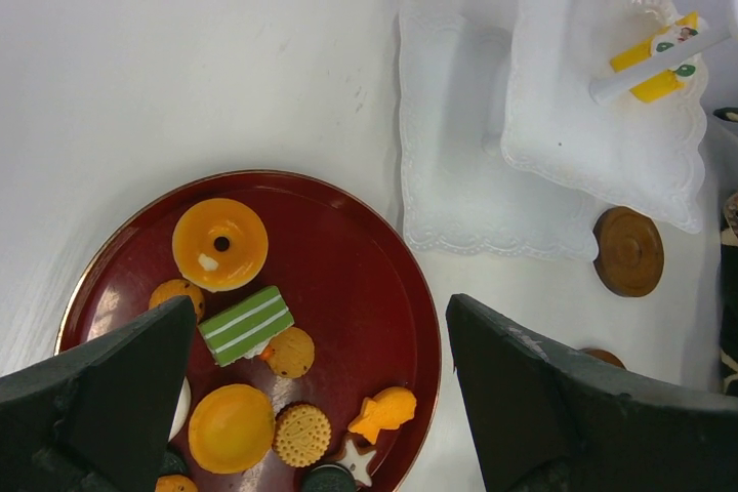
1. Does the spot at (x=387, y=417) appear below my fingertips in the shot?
Yes.
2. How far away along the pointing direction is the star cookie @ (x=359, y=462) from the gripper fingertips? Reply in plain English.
Roughly 14 mm.
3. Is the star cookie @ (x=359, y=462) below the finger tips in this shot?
Yes.
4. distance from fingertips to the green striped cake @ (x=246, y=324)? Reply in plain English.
approx 195 mm
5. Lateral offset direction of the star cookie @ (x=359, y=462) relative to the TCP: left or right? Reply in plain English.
Hmm, right.
